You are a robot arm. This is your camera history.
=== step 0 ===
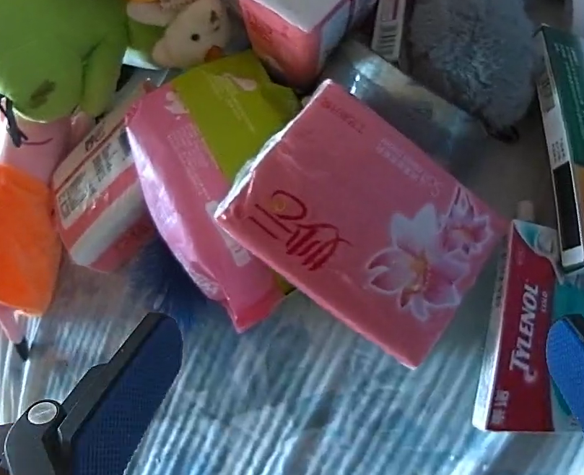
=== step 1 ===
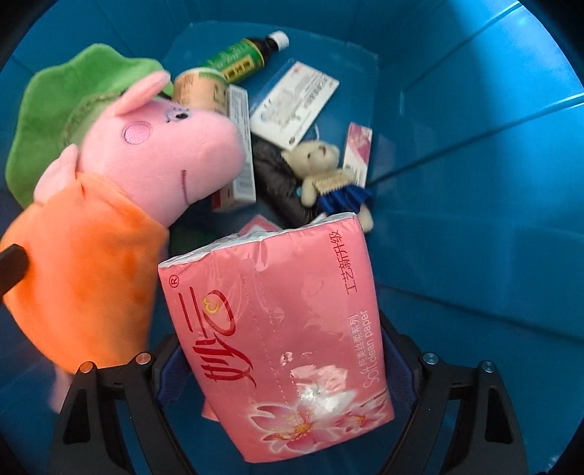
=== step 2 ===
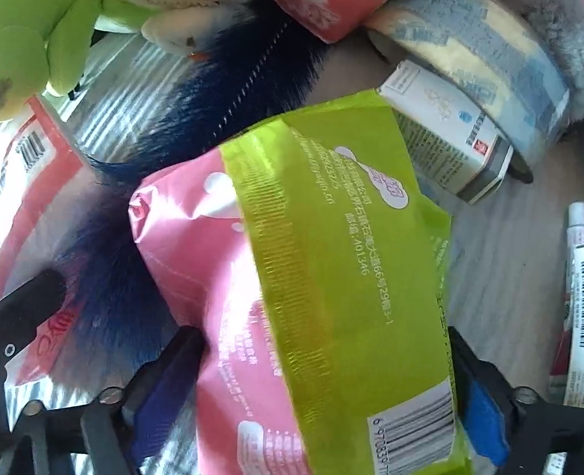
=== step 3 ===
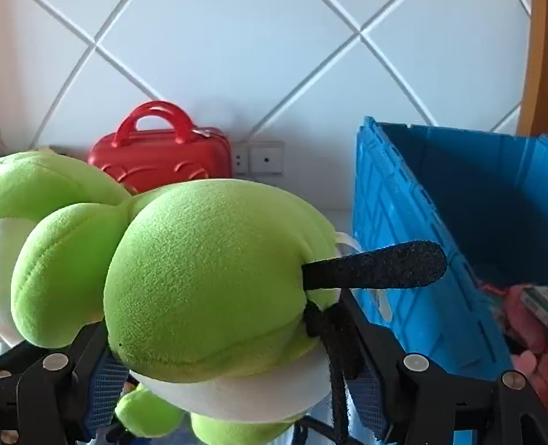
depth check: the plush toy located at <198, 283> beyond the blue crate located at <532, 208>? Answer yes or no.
no
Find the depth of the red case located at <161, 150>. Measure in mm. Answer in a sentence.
Measured from the camera, the red case located at <161, 150> is 619 mm away.
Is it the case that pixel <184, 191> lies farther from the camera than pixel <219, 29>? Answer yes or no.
no
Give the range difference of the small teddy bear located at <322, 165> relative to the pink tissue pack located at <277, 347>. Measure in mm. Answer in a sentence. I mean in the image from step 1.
The camera's distance to the small teddy bear located at <322, 165> is greater than its distance to the pink tissue pack located at <277, 347> by 122 mm.
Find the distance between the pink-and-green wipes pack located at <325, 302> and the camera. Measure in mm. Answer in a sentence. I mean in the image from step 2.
The camera is separated from the pink-and-green wipes pack located at <325, 302> by 67 mm.
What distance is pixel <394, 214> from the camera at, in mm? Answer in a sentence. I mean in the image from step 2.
The estimated depth of pixel <394, 214> from the camera is 75 mm.
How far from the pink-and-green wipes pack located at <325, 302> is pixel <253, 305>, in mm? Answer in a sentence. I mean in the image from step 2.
The real-world distance between pixel <253, 305> and the pink-and-green wipes pack located at <325, 302> is approximately 16 mm.
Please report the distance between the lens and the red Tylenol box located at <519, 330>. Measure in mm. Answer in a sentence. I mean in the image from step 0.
The scene depth at the red Tylenol box located at <519, 330> is 181 mm.
